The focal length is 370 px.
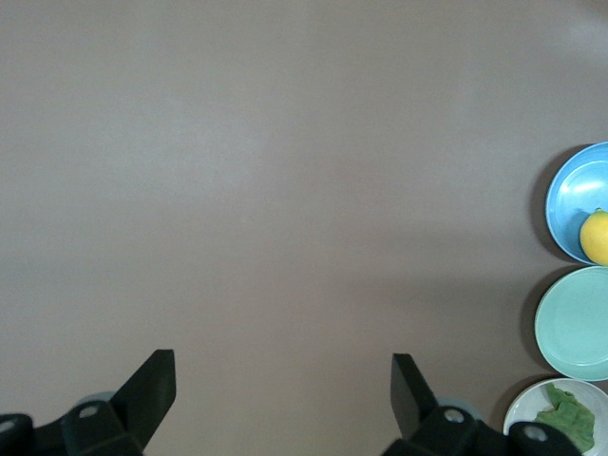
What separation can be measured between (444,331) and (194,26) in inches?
25.59

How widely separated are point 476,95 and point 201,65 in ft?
1.45

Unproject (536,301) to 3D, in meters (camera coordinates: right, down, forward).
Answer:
(0.393, 0.119, 0.626)

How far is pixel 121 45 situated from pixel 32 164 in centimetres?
24.6

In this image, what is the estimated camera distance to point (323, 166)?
0.60 meters

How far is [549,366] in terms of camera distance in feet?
2.10

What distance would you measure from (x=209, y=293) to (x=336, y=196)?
27.1 cm

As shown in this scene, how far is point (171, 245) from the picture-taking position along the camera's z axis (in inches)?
24.39

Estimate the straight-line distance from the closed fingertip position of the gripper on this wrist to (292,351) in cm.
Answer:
49.7

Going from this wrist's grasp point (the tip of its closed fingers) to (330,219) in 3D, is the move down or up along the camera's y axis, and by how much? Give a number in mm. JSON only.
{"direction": "up", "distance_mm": 82}

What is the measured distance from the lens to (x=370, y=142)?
1.960 ft

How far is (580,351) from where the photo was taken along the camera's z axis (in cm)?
62.2

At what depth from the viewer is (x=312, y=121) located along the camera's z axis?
594 millimetres

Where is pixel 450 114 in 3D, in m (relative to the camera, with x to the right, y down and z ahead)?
(0.232, -0.190, 0.591)

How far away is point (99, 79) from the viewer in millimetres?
589

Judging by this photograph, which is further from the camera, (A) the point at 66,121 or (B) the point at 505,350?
(B) the point at 505,350

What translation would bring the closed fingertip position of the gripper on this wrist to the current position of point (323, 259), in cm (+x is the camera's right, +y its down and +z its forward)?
(3.8, -1.6, 45.6)

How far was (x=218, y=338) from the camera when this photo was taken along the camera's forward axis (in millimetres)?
638

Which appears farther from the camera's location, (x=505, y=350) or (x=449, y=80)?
(x=505, y=350)

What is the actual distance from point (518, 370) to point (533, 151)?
378mm

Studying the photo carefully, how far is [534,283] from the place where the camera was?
62.3 centimetres

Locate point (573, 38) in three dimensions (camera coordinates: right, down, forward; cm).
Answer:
(42.0, -30.5, 57.6)

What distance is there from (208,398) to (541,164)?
2.278 feet

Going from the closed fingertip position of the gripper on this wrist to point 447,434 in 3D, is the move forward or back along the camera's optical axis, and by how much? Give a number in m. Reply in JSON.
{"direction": "back", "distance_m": 0.068}
